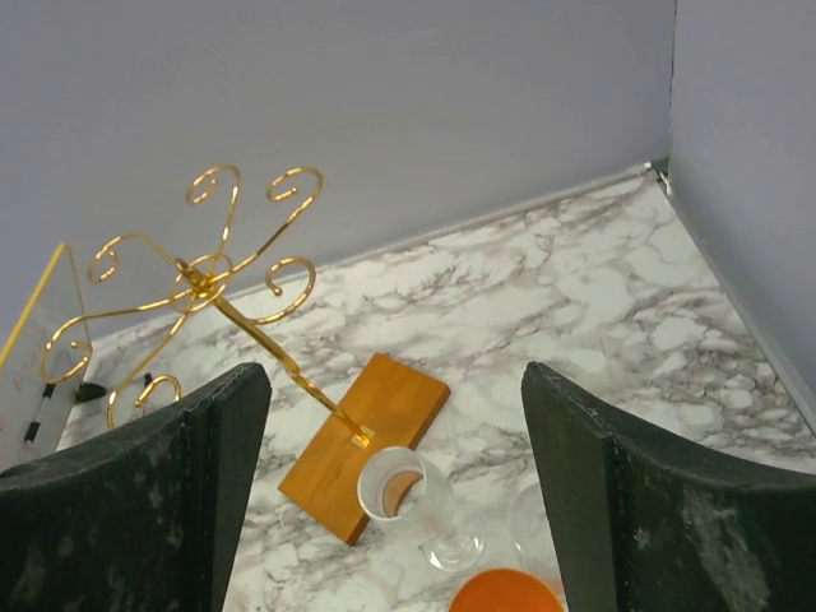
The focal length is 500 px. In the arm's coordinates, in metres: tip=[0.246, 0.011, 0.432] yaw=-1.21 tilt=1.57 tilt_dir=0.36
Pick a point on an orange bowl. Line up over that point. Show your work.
Orange bowl: pixel (494, 589)
Where the gripper would land: (530, 571)
Error right in the picture ≈ -0.028 m
Error up in the picture ≈ -0.008 m
Picture right, in the arm's axes = (cos(yaw), sin(yaw)) = (cos(-1.21), sin(-1.21)) = (0.353, -0.936)
Picture up, in the arm's axes = (-sin(yaw), cos(yaw)) = (0.936, 0.353)
Move = error right × picture right + error up × picture up = -0.028 × (0.353, -0.936) + (-0.008) × (0.936, 0.353) = (-0.017, 0.023) m
Target = tip + move = (0.246, 0.011) + (-0.017, 0.023) = (0.229, 0.034) m
Distance to move = √((-0.017)² + 0.023²) = 0.029 m
Lined up before moving (within 0.02 m)? 0.029 ≥ 0.02, so no
